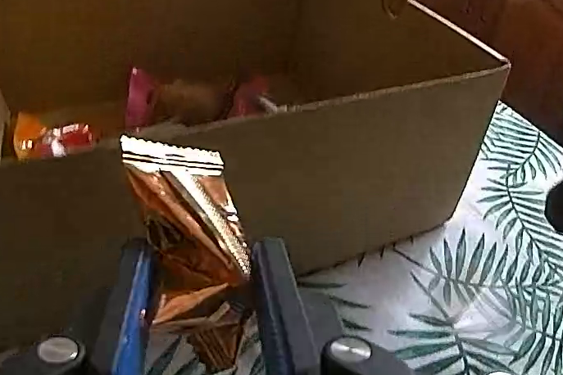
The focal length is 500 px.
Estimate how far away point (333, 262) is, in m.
0.28
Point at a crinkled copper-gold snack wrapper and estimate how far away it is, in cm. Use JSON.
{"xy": [191, 218], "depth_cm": 11.8}
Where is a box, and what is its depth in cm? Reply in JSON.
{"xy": [345, 173], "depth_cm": 23.4}
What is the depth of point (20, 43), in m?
0.38
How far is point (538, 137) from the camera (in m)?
0.40
